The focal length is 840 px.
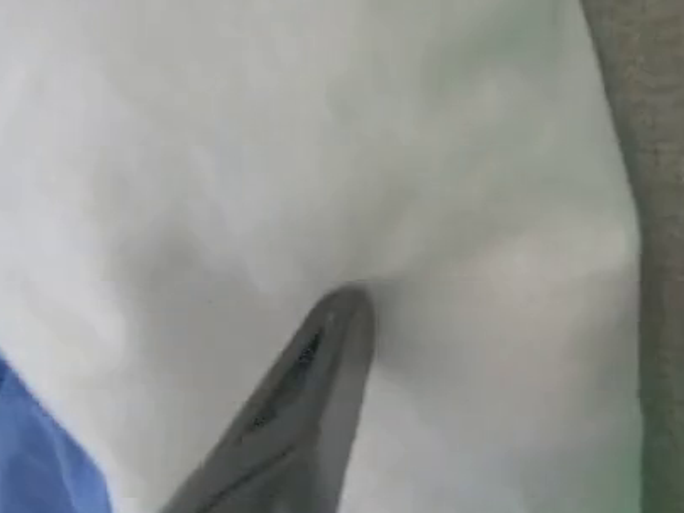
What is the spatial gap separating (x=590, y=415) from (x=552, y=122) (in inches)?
1.43

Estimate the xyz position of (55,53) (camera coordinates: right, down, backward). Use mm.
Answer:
(-36, -26, -116)

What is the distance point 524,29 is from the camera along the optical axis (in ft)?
0.317

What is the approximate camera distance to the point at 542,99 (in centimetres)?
9.7

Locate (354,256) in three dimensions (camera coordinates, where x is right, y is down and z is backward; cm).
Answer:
(0.2, 0.0, -10.9)

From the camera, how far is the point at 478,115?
0.323 feet

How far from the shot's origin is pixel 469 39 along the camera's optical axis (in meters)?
0.096

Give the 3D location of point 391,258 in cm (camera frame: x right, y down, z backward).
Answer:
(0.6, 0.0, -10.8)

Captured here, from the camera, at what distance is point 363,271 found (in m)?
0.110

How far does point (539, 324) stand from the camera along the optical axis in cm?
9.9

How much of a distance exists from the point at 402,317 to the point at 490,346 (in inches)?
0.50

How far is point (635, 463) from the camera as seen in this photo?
105 mm

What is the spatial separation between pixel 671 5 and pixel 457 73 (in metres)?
0.027

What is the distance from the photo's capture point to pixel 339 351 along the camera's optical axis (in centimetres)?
9.7

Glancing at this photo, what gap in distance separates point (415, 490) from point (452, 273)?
28 mm

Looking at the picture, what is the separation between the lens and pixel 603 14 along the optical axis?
9.9cm
